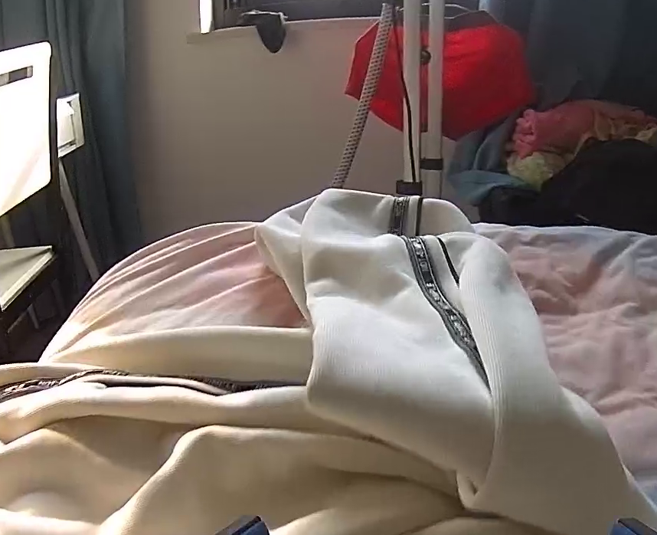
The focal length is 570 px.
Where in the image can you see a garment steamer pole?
(421, 83)

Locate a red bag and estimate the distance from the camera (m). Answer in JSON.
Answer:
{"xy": [475, 76], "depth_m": 1.173}

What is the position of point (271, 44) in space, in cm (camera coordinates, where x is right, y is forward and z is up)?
(-18.2, 155.1, 63.6)

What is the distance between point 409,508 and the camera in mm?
248

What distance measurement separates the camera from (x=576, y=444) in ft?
0.729

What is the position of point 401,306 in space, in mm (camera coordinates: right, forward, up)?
(42, 330, -23)

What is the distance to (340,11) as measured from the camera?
154.5 cm

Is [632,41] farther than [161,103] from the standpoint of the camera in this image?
No

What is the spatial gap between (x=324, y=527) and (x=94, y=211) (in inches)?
67.75

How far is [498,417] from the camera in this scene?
221mm

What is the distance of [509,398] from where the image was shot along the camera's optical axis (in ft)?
0.740

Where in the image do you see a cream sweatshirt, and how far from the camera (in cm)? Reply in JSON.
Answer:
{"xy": [145, 490], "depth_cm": 25.8}

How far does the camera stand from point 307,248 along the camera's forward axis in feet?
1.412

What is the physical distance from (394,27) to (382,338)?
994 millimetres

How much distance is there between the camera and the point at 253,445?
0.898 ft

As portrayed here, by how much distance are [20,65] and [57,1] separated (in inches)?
21.79

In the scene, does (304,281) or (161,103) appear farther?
(161,103)

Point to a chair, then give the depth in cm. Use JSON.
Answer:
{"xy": [8, 183], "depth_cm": 114.5}

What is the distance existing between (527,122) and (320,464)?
1.188 metres

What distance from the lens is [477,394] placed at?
0.763 ft

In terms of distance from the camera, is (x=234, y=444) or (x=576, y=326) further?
(x=576, y=326)
